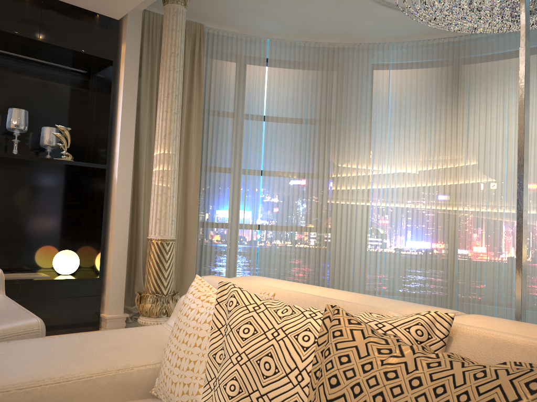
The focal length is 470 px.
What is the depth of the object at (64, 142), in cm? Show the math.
Edges: (61, 125), (64, 159)
Physical span ≈ 28.5 cm
Span in the image = √((64 − 61)² + (159 − 125)²) = 34 px
Depth = focal length × physical span ÷ span in the image = 470 × 28.5 ÷ 34 = 394.0 cm
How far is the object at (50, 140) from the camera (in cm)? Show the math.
Edges: (49, 126), (49, 158)
Physical span ≈ 27.3 cm
Span in the image = 158 − 126 = 32 px
Depth = focal length × physical span ÷ span in the image = 470 × 27.3 ÷ 32 = 401.0 cm
